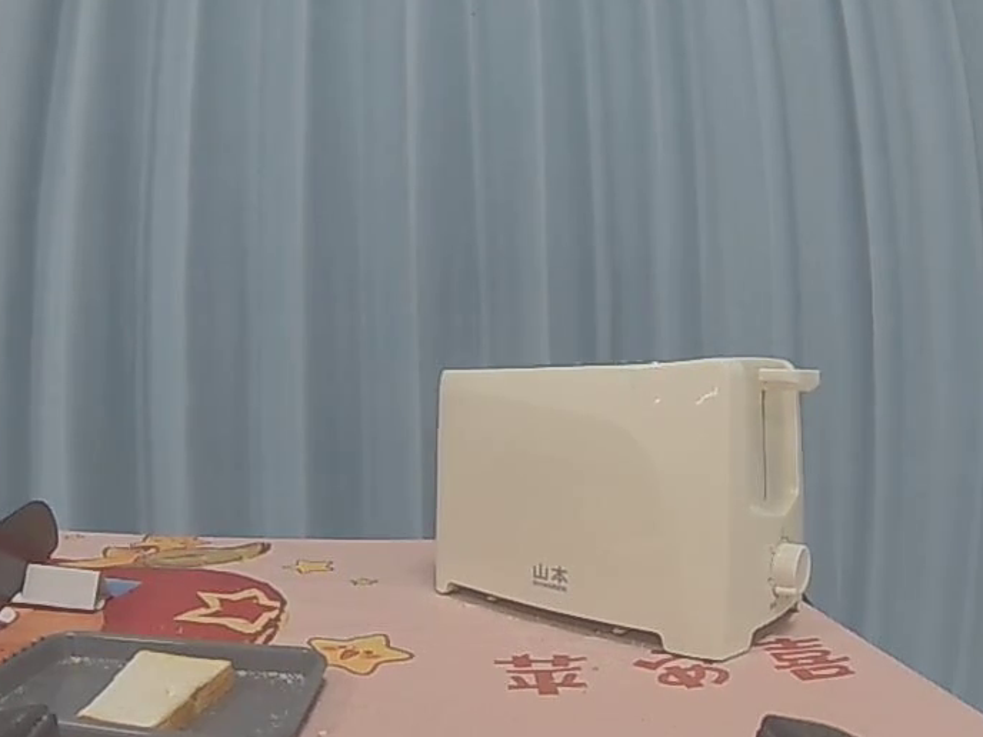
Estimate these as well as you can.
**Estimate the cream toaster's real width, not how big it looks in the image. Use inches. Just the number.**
5.8

